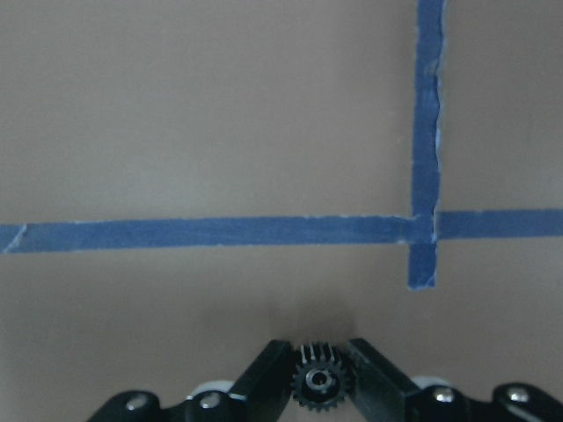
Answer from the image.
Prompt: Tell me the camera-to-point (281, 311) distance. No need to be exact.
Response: 15 cm.

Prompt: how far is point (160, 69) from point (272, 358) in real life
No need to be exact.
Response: 10 cm.

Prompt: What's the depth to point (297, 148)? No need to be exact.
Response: 14 cm.

